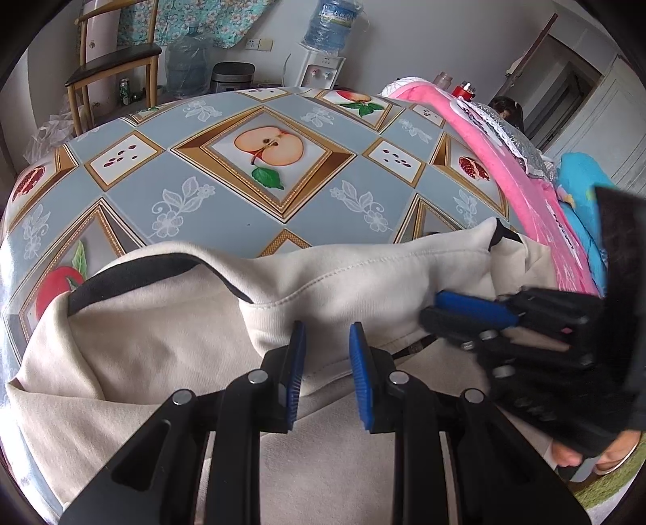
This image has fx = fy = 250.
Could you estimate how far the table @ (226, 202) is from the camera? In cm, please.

16.2 cm

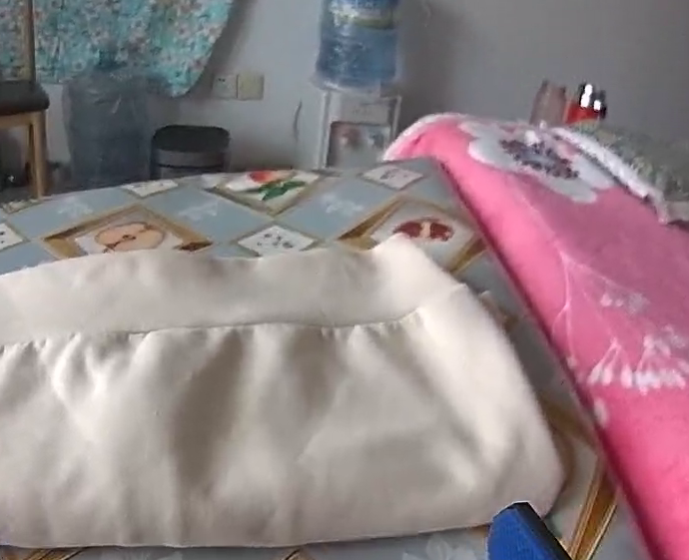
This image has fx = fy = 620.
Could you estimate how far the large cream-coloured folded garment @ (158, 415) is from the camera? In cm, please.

30.1 cm

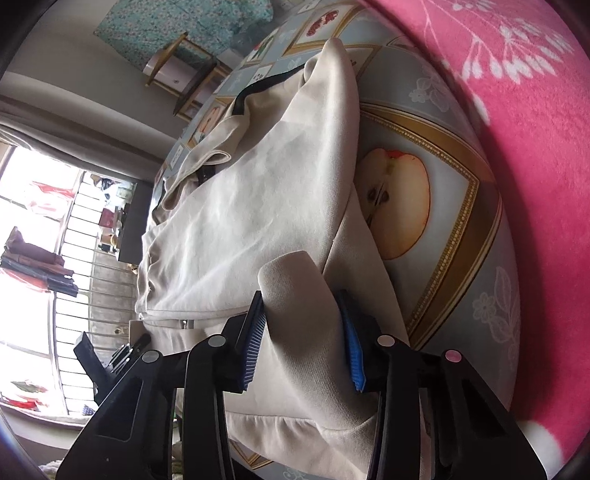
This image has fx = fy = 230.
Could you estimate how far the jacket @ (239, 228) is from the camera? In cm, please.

19.2 cm

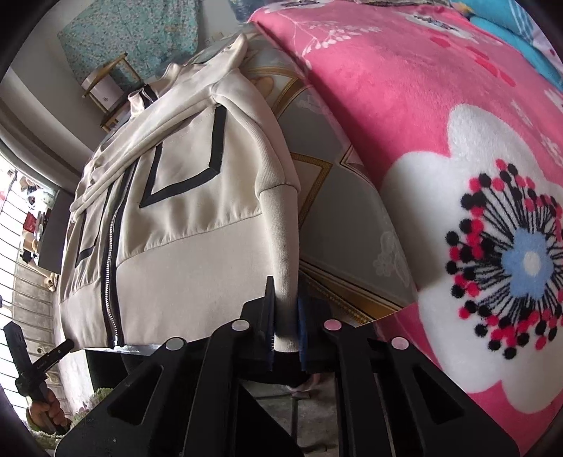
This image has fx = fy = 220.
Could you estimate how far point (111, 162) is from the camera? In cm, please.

29.9 cm

